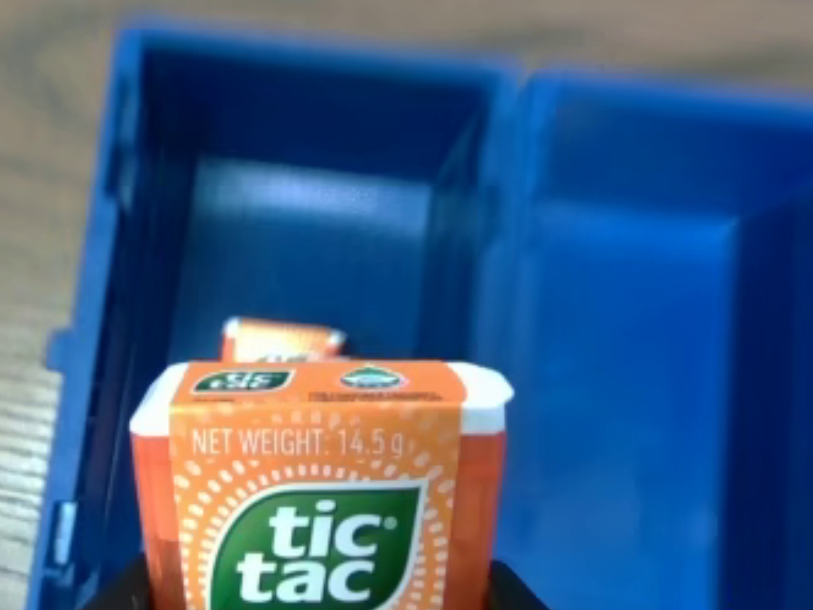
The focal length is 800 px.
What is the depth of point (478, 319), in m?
0.194
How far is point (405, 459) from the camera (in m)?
0.073
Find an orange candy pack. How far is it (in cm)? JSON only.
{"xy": [317, 464], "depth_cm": 7.3}
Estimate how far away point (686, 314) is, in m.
0.275
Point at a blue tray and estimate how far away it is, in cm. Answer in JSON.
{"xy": [770, 285], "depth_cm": 25.1}
